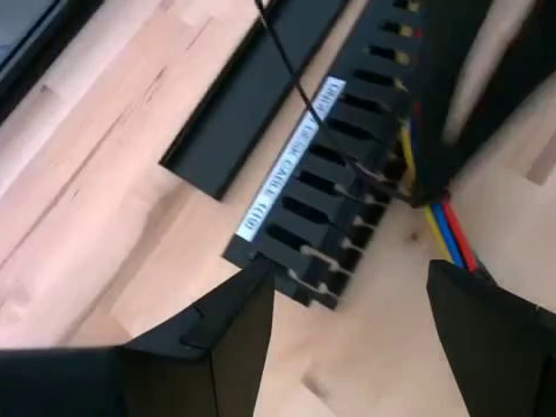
Give the up/down error between the gripper's forward axis and the long black slotted channel located at (331, 174), measured in the wrist camera view.

Target offset 1.1 centimetres up.

Is the gripper going to be short of the flat black strip located at (243, 116) even after moving 8 centimetres in the direction it points?

yes

vertical offset of the flat black strip located at (243, 116) from the tool axis in the tool frame?

3.0 centimetres up.

How much does the wrist need to advance for the fingertips to be even with the long black slotted channel located at (331, 174)?

7.9 centimetres.

gripper has to go left to reach the flat black strip located at (243, 116)?

yes

Determine the left-right offset of the long black slotted channel located at (331, 174) from the fingertips.

0.6 centimetres left, roughly.

